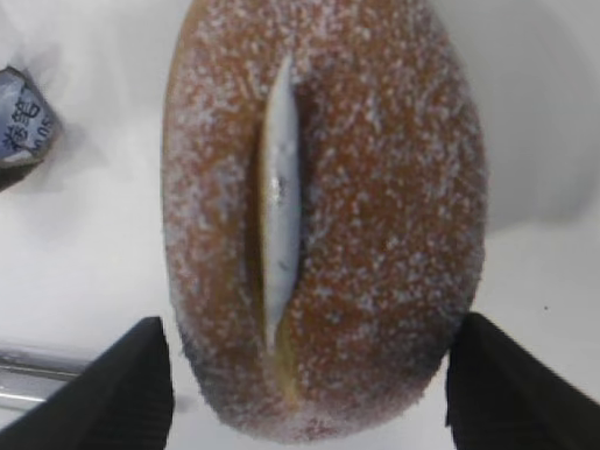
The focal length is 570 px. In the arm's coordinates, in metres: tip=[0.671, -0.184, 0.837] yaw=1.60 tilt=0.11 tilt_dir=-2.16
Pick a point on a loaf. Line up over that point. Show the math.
Loaf: at (367, 187)
Going straight down, the gripper lands at: (305, 330)
Error right in the picture ≈ 0.011 m
Error up in the picture ≈ 0.039 m
Picture right, in the arm's axes = (cos(yaw), sin(yaw)) = (cos(1.60), sin(1.60)) = (-0.029, 1.000)
Picture up, in the arm's axes = (-sin(yaw), cos(yaw)) = (-1.000, -0.029)
Move = error right × picture right + error up × picture up = 0.011 × (-0.029, 1.000) + 0.039 × (-1.000, -0.029) = (-0.039, 0.010) m
Target = tip + move = (0.671, -0.184) + (-0.039, 0.010) = (0.632, -0.174) m
Length of the move = √((-0.039)² + 0.010²) = 0.040 m
Lined up before the move (within 0.02 m)? 0.040 ≥ 0.02, so no
